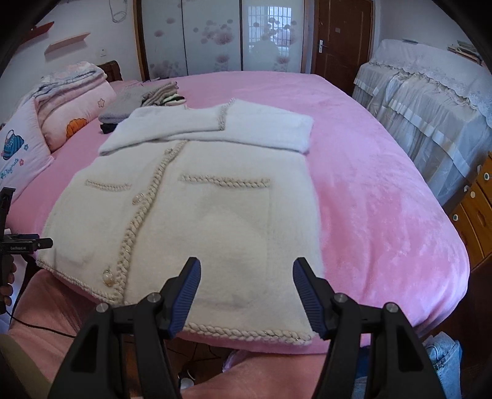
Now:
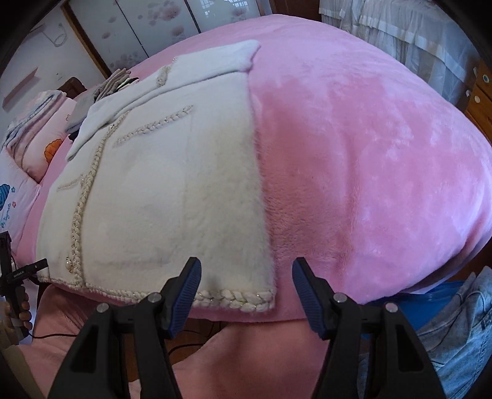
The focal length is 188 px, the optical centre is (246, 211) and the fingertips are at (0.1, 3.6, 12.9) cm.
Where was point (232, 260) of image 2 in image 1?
[295, 312]
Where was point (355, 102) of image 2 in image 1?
[381, 217]
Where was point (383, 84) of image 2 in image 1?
[401, 200]
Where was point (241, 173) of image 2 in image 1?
[312, 260]
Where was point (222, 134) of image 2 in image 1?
[298, 222]
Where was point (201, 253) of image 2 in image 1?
[275, 305]
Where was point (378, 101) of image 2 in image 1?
[395, 218]
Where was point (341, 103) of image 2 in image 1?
[373, 217]
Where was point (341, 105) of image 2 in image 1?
[373, 218]
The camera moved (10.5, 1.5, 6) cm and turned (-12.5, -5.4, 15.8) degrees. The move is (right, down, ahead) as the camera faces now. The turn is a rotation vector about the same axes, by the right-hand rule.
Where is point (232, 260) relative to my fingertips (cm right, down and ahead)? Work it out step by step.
Same point in image 1: (295, 312)
Lens distortion: too large to triangulate
Estimated depth ≈ 12.7 cm
Right of the camera = (x - centre x) · depth / focal length = (232 - 246) · 12.7 / 188 = -0.9 cm
Down from the camera = (y - centre y) · depth / focal length = (260 - 211) · 12.7 / 188 = 3.3 cm
Offset = (right, down, depth) - fingertips = (-0.9, 3.3, 12.7) - (0.1, 3.6, 12.9) = (-1.0, -0.3, -0.2) cm
Would closing now pinch that exact spot? yes
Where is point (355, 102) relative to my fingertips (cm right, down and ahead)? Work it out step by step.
Same point in image 1: (381, 217)
Lens distortion: too large to triangulate
Estimated depth ≈ 14.6 cm
Right of the camera ≈ 11.2 cm
Down from the camera ≈ -11.3 cm
Offset = (right, down, depth) - fingertips = (11.2, -11.3, 14.6) - (0.1, 3.6, 12.9) = (11.1, -14.9, 1.7) cm
Would closing now pinch that exact spot? no
